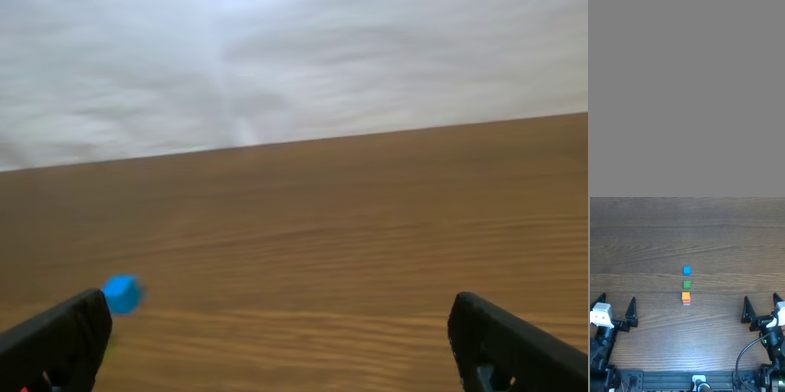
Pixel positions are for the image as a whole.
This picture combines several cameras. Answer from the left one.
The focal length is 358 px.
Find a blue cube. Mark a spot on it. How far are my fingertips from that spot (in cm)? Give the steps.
Where the fingertips would meet: pixel (278, 309), depth ≈ 9.9 cm
Blue cube: pixel (123, 294), depth ≈ 35.1 cm
Forward = object depth − fingertip depth = 35.1 − 9.9 = 25.2 cm
Right of the fingertips ≈ -15.2 cm
Down from the fingertips ≈ 6.3 cm
Distance = √(forward² + right² + down²) = √(25.2² + (-15.2)² + 6.3²) = 30.1 cm
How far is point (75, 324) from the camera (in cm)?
8.3
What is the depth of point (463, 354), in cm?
9.1
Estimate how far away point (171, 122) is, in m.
0.678
